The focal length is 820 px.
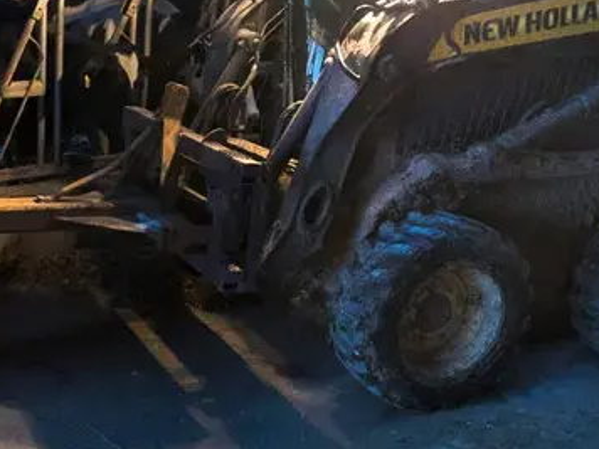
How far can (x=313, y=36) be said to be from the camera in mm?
5047

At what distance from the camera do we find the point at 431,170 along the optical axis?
3.97m

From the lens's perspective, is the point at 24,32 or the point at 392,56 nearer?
the point at 392,56

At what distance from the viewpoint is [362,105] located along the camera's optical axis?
12.8 feet

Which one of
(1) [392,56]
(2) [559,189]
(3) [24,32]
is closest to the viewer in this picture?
(1) [392,56]

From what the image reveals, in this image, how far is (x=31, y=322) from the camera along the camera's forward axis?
191 inches

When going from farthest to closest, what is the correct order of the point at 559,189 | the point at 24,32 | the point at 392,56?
the point at 24,32
the point at 559,189
the point at 392,56

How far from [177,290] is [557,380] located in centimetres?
218

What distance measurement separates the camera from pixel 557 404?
430 cm

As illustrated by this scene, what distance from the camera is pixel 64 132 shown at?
7.32 m

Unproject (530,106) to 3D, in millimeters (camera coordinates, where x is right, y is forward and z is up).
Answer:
(1114, 4543, 611)

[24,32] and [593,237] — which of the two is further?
[24,32]

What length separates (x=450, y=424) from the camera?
402 centimetres

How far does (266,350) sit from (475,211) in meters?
1.35

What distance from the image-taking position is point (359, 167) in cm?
429

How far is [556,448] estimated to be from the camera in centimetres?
393

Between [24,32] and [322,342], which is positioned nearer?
[322,342]

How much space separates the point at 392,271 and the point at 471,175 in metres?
0.68

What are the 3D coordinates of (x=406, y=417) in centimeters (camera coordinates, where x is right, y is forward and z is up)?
(44, 406, -87)

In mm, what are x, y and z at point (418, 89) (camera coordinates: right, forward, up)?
(530, 4157, 653)

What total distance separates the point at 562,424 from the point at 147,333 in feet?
7.02

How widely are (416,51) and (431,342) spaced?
1373 millimetres

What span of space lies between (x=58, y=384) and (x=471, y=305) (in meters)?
2.06
